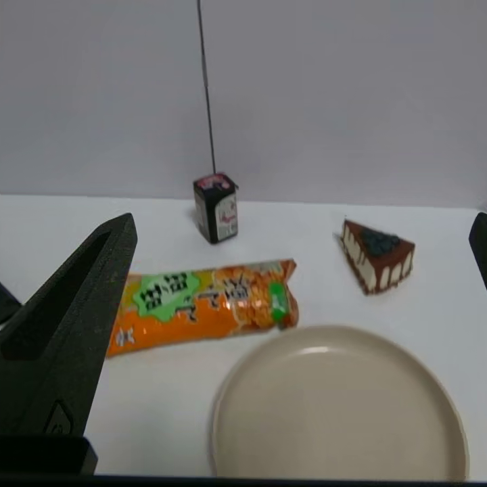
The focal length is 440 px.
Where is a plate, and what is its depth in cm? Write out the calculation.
Position in the image: (333, 411)
Opposite edges: (216, 400), (452, 404)
Span in pixels = sqrt((452 - 216)**2 + (404 - 400)**2) = 236 px
Actual span ~ 20.5 cm
Depth = focal length * actual span / span in pixels = 440 * 20.5 / 236 = 38.2 cm
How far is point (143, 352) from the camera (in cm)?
45.8
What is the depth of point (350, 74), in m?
0.508
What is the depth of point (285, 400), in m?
0.412
